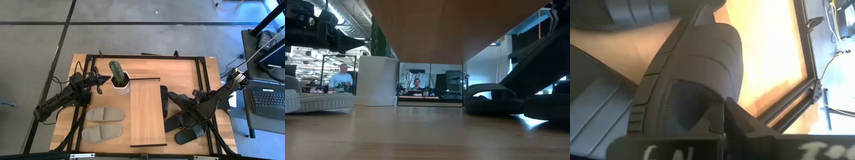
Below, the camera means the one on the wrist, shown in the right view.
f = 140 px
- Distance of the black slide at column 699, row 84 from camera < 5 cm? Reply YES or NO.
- NO
